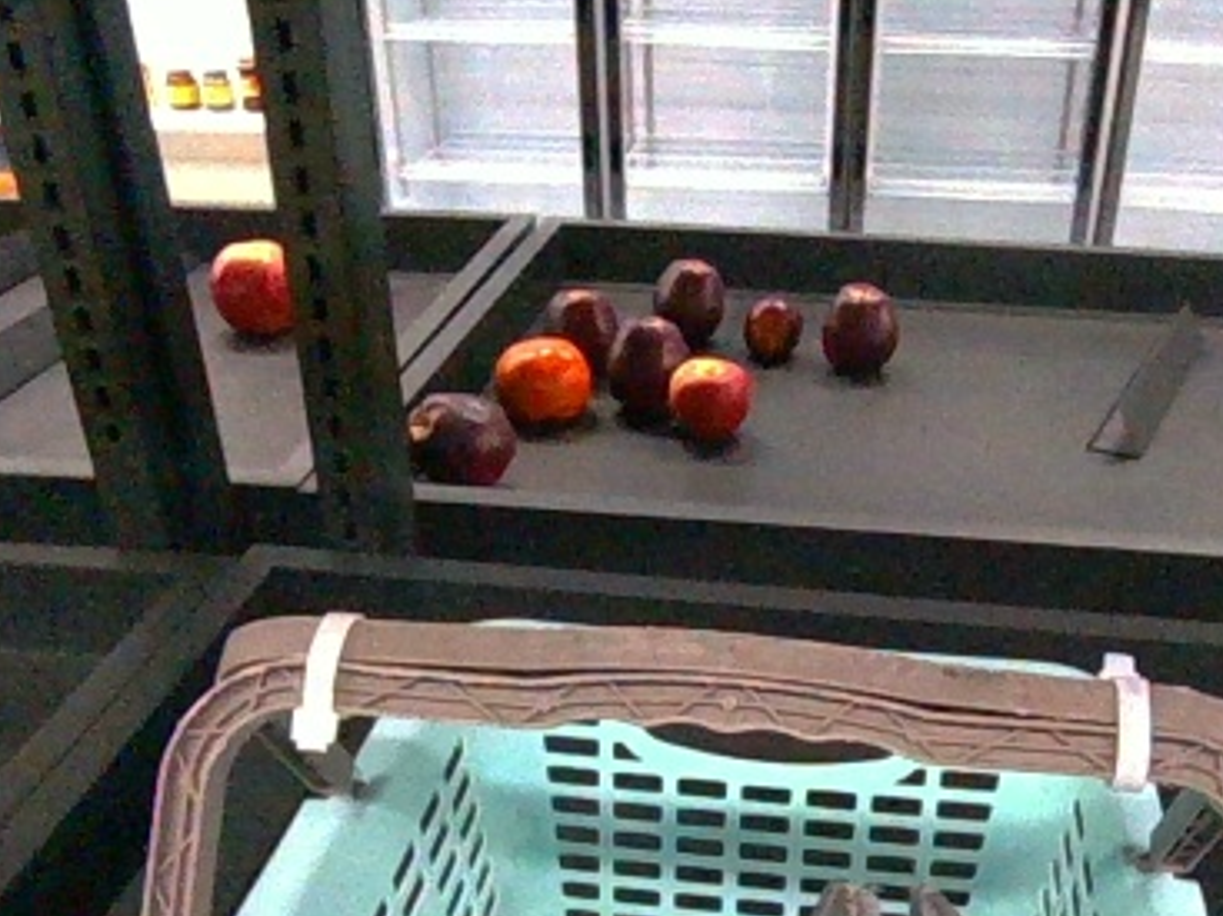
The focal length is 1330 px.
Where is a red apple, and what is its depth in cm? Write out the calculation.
Position in the image: (711, 391)
Edge pixels: (711, 358), (711, 441)
Size in the image = 441 - 358 = 83 px
Physical size ≈ 7.4 cm
Distance from the camera = focal length * physical size / size in the image = 1330 * 7.4 / 83 = 118.6 cm
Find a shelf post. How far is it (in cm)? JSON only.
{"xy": [334, 84], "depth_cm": 71.2}
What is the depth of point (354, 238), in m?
0.764
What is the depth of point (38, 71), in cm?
72.6
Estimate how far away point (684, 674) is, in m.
0.325
